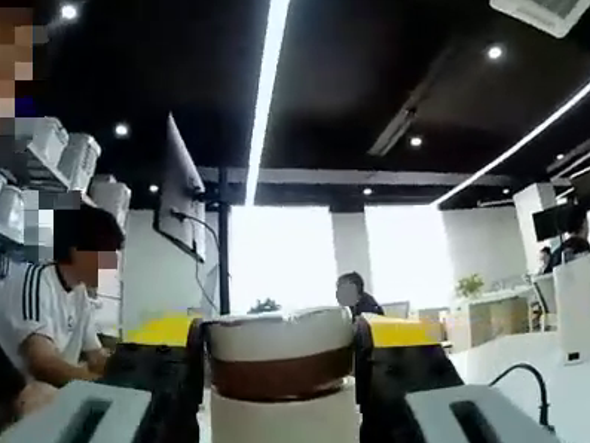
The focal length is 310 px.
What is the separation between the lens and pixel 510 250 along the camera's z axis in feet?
16.34

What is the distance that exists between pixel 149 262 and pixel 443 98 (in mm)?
4182

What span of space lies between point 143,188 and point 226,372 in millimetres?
4798

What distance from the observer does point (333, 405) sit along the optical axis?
94 mm

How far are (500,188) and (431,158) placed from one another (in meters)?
2.33

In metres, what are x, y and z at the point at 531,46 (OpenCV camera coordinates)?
(2.367, -1.567, 2.056)

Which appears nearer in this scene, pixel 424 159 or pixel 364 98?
pixel 364 98

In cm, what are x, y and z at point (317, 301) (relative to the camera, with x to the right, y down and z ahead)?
(31.8, 111.8, 431.2)

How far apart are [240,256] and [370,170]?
2219mm

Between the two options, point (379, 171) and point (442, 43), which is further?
point (379, 171)

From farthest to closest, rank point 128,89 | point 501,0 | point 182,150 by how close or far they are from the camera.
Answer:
point 128,89, point 501,0, point 182,150

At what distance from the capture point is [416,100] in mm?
2968

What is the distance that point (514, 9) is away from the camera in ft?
4.64

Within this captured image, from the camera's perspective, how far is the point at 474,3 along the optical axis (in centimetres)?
175.3

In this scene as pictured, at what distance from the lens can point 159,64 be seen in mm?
2300

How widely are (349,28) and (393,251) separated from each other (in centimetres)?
362.7

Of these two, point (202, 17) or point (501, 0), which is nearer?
point (501, 0)

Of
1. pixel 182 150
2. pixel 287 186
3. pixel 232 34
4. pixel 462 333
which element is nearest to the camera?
pixel 182 150

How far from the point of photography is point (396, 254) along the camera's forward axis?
491.2 centimetres

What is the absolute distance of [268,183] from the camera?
4.60 metres

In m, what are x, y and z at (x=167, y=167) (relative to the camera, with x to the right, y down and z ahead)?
(-0.344, -0.141, 0.790)

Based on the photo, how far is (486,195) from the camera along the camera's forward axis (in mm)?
5317

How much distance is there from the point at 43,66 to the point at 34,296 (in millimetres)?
2727
